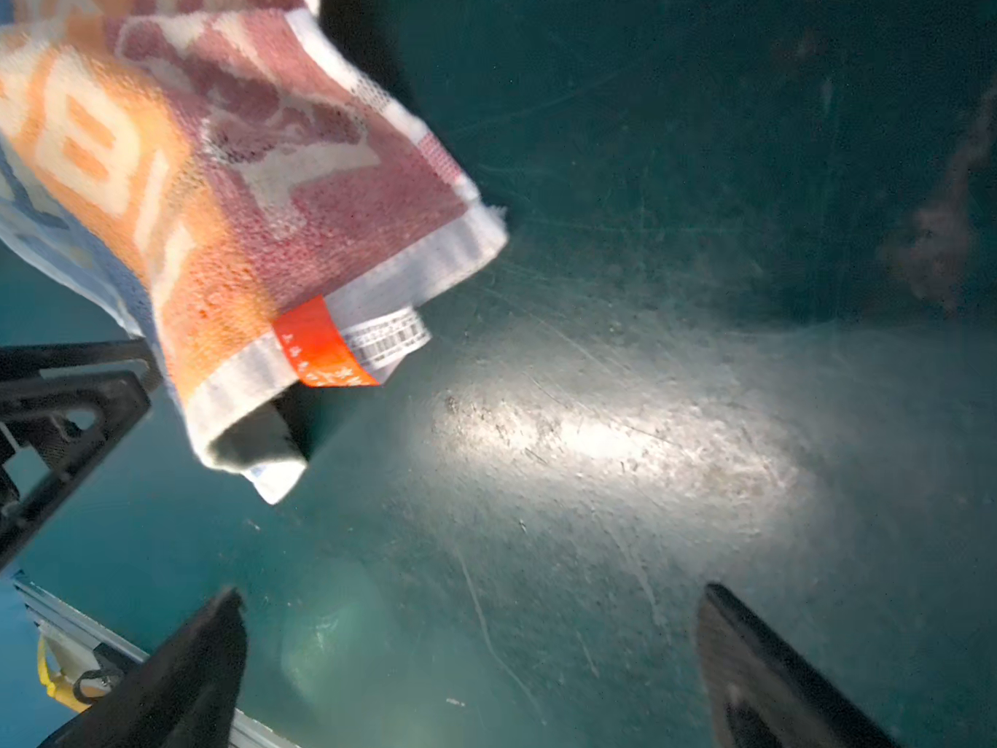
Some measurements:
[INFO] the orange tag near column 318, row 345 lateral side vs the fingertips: left
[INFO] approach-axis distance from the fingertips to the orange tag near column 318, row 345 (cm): 4.5
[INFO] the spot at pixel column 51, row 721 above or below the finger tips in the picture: below
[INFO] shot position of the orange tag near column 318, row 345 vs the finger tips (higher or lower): higher
